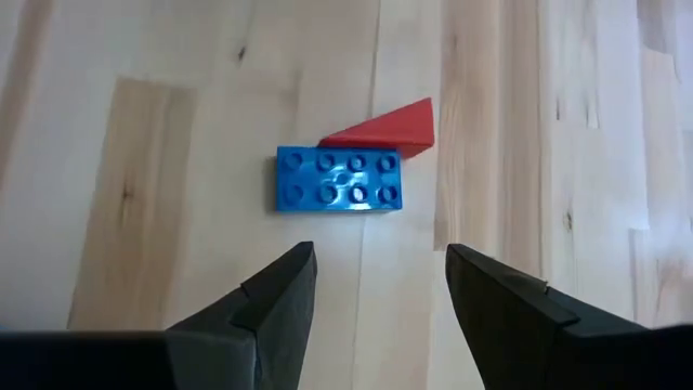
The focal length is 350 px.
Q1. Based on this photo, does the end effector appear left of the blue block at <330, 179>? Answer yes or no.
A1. No

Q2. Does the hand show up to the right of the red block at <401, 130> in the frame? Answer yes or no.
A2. No

